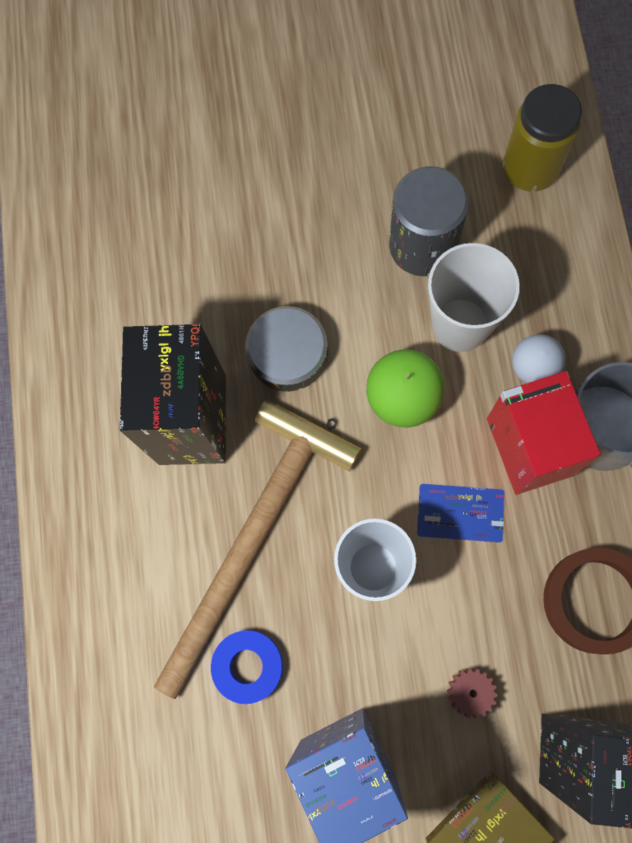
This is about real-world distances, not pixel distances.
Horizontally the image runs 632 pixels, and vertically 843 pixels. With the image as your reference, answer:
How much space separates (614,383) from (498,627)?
0.27 metres

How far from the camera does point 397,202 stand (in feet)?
2.91

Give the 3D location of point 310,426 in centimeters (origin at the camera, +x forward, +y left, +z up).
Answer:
(92.5, 0.5, -0.5)

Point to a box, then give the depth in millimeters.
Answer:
(173,394), 794 millimeters

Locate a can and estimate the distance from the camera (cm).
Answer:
(426, 218), 88.0 cm

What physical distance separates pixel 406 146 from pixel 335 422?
329 millimetres

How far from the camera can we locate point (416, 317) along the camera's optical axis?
3.193ft

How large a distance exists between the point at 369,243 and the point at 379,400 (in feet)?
0.66

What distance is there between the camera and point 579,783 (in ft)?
2.33

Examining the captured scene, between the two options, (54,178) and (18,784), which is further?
(18,784)

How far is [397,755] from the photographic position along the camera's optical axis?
87.2 centimetres

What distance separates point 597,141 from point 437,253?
0.25 m

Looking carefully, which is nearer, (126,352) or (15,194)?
(126,352)

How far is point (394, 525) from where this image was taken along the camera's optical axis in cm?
82.4

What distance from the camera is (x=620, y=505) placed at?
91.8cm

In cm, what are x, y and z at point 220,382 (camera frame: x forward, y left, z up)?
(92.1, 9.7, 4.0)

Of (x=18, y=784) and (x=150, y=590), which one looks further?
(x=18, y=784)

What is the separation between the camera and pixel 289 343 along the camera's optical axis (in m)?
0.94

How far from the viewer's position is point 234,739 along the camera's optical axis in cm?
88.2
